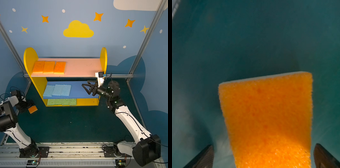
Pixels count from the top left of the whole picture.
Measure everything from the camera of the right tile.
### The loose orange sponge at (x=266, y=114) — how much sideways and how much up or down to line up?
0.1 in right; 1.4 in up

